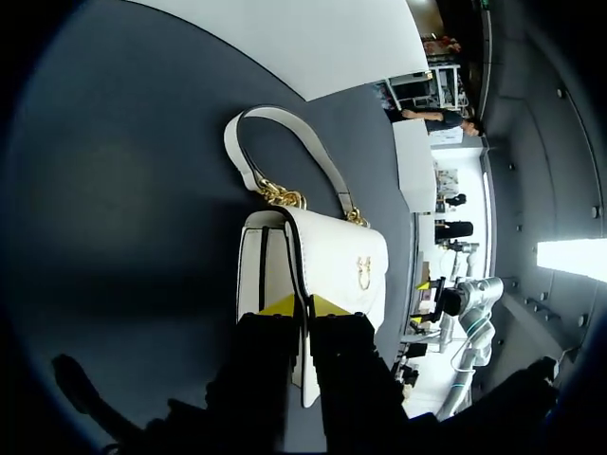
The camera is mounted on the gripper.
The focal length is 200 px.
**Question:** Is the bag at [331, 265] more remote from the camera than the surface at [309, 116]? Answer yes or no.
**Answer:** no

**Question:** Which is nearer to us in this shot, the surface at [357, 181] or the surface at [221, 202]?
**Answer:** the surface at [221, 202]

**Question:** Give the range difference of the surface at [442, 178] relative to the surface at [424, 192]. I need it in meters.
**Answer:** about 3.615 m

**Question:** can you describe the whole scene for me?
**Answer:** a white handbag with a strap and gold chain links sits on a dark table, with black gripper fingers with yellow parts at its front flap. there are white panels or boards on the table too. off to the right, the room has a bright ceiling light, a robot arm, shelves and a person in dark clothes.

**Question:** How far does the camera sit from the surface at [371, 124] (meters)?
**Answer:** about 0.444 m

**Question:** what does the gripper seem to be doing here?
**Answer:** gripping the flap of a handbag

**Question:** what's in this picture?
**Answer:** a wide-angle view of a gripper at the flap of a white handbag on a dark table, with a robot arm and a person in the background.

